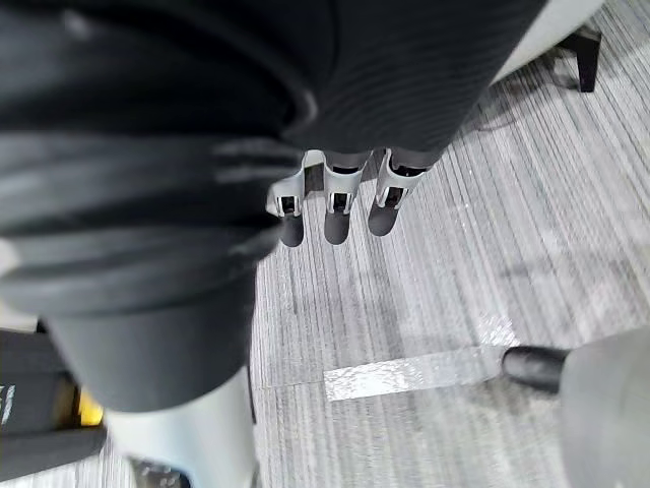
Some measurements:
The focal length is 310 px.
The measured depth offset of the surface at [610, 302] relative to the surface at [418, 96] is 38.0 centimetres.
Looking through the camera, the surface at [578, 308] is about 45.7 centimetres away.
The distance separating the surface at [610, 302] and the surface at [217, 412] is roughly 59.2 centimetres.
